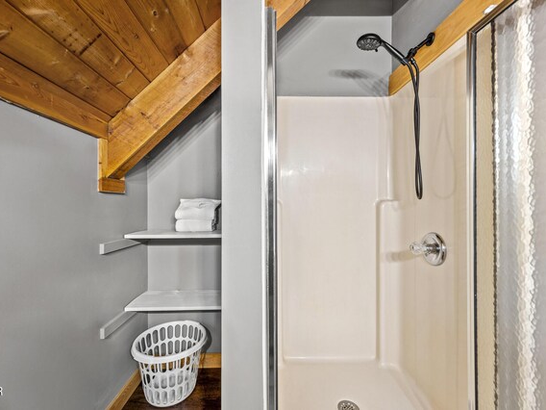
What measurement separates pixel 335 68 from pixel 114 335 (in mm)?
1771

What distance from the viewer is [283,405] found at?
1183mm

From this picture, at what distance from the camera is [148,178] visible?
152cm

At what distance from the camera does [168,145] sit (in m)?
1.51

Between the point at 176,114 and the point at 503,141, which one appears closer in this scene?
the point at 503,141

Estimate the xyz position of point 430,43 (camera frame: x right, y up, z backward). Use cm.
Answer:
(64, 65, -108)

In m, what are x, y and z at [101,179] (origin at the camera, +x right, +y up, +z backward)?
(-0.73, 0.11, -1.10)

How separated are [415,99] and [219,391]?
165 cm

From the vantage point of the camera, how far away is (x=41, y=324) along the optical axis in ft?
2.63

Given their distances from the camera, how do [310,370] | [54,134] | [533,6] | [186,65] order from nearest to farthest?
[533,6], [54,134], [186,65], [310,370]

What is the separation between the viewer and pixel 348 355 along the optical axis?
1401 millimetres

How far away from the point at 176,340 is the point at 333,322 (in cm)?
89

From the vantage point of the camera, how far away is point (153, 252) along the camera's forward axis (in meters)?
1.52

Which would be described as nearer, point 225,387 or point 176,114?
point 225,387

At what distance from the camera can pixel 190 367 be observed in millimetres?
1253

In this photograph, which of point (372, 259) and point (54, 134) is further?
point (372, 259)

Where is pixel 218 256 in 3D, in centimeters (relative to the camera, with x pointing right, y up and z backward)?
(-32, -30, -151)

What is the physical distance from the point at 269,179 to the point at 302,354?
1.11m

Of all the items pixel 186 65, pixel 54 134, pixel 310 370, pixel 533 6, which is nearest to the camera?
pixel 533 6

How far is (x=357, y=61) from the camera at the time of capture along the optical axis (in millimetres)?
1467

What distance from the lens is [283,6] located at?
3.14 feet

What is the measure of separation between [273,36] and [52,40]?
0.62m

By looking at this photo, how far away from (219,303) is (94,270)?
0.58 metres
